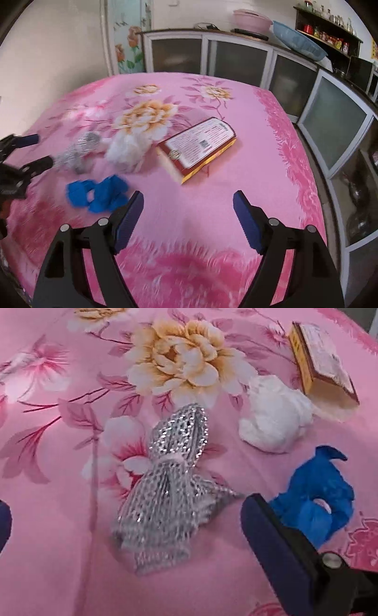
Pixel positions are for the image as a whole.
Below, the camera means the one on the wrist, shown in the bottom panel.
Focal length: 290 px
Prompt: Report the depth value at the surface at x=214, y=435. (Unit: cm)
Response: 22 centimeters

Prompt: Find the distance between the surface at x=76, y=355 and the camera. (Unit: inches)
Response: 10 inches

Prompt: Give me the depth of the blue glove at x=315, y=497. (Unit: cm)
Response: 17 centimeters

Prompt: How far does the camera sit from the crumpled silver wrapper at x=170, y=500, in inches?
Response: 6 inches

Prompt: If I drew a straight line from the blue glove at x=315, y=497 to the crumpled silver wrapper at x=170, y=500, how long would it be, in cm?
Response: 9 centimeters

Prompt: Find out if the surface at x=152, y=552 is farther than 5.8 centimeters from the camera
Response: yes

